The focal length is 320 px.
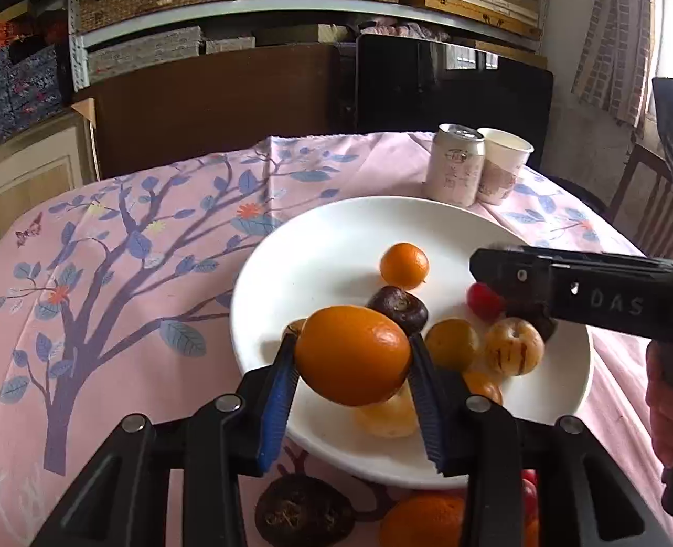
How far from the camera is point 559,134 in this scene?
3.747 ft

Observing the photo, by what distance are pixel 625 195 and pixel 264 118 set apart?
1087mm

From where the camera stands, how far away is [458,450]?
0.210 feet

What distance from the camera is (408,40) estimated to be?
81.9 centimetres

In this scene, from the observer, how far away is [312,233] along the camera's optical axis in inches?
10.49

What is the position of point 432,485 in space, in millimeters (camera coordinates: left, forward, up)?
(-40, 114, -93)

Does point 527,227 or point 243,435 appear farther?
point 527,227

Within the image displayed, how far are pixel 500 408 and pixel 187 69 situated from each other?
1068 millimetres

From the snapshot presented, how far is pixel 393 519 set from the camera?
0.348 feet

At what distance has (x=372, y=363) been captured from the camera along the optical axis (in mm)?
98

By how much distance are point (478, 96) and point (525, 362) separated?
3.860ft

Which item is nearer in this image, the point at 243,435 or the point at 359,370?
the point at 243,435

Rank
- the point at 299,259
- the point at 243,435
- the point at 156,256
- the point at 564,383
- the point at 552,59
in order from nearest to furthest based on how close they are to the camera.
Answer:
1. the point at 243,435
2. the point at 564,383
3. the point at 299,259
4. the point at 156,256
5. the point at 552,59

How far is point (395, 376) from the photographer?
0.100 metres

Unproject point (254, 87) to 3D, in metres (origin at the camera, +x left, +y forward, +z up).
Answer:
(0.263, 0.862, 0.572)

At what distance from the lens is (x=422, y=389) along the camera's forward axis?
0.303 feet

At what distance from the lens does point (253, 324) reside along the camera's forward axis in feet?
0.627

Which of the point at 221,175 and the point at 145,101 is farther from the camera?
the point at 145,101

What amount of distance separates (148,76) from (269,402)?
1060 millimetres

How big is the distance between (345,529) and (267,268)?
6.89 inches

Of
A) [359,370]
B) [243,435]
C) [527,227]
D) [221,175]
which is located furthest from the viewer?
[221,175]

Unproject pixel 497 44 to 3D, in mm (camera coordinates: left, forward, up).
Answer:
(-657, 969, 950)

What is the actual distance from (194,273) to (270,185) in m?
0.155
